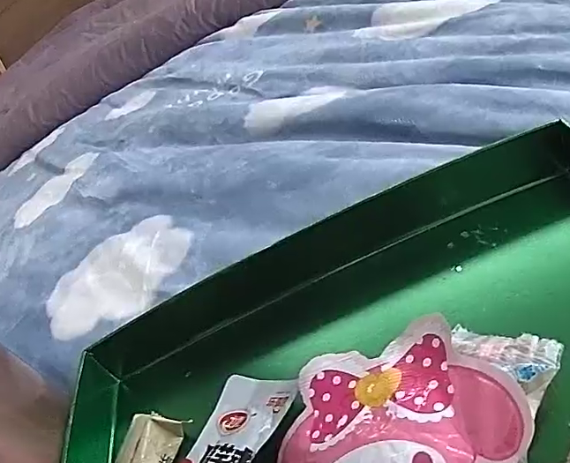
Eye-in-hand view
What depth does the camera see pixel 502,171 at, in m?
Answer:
0.262 metres
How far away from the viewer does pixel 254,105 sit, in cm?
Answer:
54.8 centimetres
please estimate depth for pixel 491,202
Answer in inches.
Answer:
10.6 inches
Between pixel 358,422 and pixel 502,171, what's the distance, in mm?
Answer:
154 millimetres
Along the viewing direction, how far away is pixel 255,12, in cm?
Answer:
105.8 centimetres
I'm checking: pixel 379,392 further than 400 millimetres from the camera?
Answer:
No
